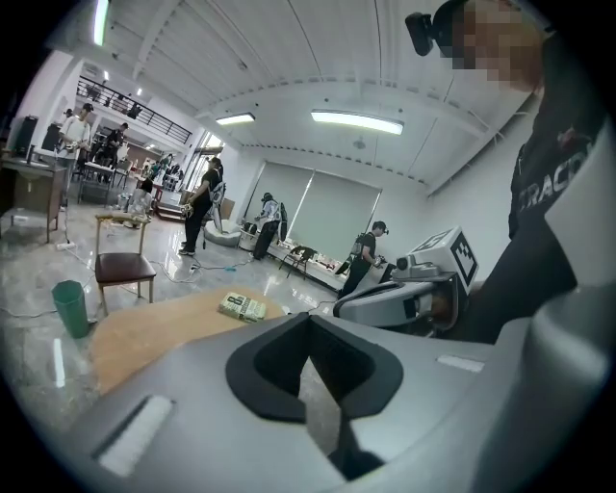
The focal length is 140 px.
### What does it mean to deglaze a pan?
Loosening browned bits with liquid

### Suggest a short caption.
Gripper's view of a busy, bright workspace

### Can you tell how far point (x=304, y=210) is from the camera, in centimetres? No need to be exact.
370

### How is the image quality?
It's a slightly soft fisheye view with dark, vignetted corners.

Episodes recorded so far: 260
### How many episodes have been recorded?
So far, 260 episodes have been recorded.

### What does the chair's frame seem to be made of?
The chair's frame looks like light-coloured wood.

### which one closer to camera, the spot located at (x=241, y=308) or point (x=317, y=172)?
spot located at (x=241, y=308)

### Determine the distance from point (x=321, y=194) to the spot located at (x=241, y=308). Measure in centimetres. No need to be exact.
333

